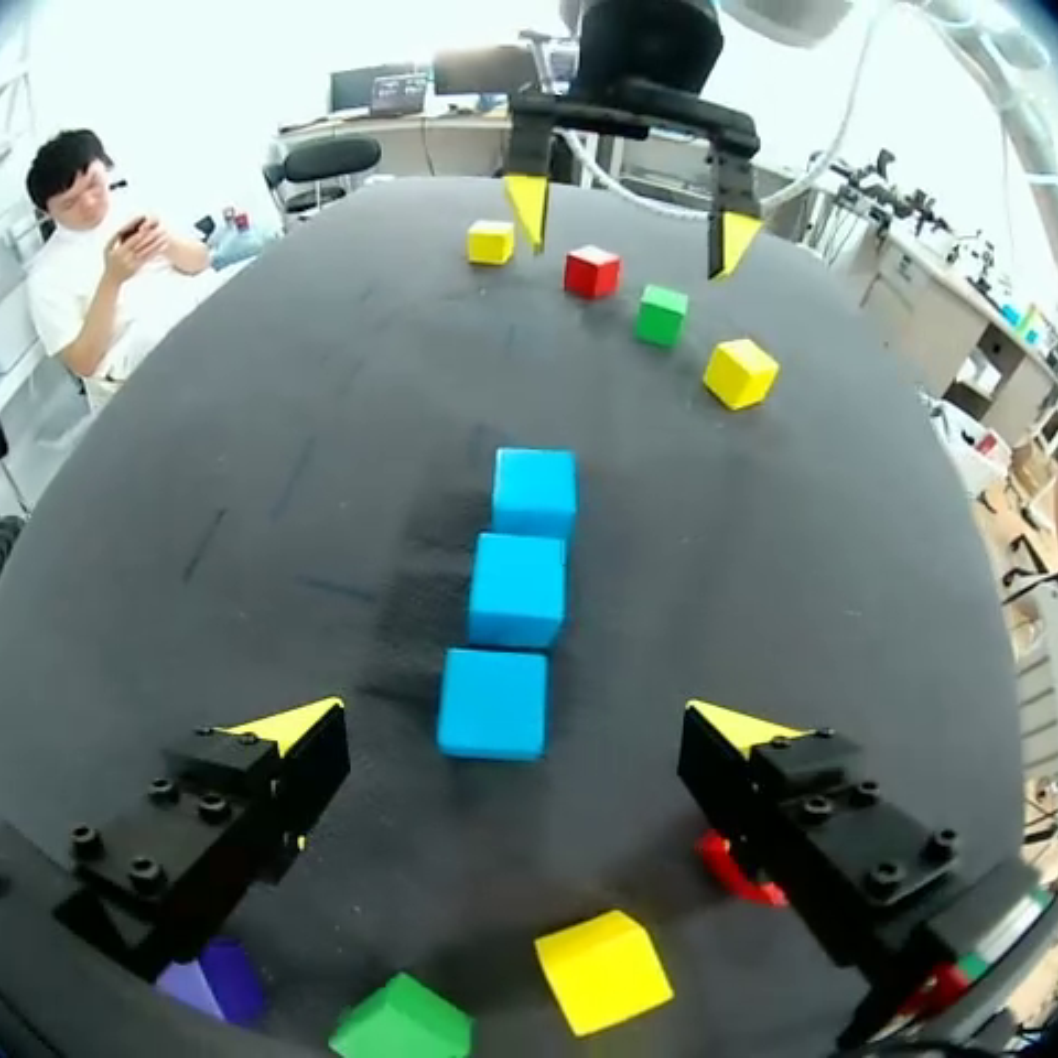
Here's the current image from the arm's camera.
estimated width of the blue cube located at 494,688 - 3.0 centimeters
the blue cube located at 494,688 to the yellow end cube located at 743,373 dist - 22.0 centimeters
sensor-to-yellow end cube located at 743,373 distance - 23.1 centimeters
